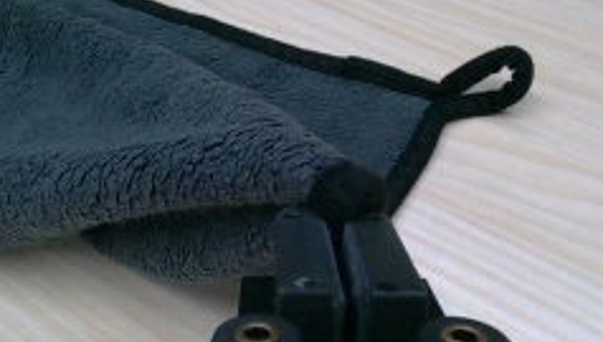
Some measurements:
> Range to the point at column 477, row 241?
0.199 m
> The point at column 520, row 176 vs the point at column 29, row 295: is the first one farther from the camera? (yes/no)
Yes
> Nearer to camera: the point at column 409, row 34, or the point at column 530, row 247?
The point at column 530, row 247
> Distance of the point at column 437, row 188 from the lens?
0.215 m
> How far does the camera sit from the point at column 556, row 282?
0.188 m
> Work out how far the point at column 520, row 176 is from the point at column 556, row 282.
0.047 m
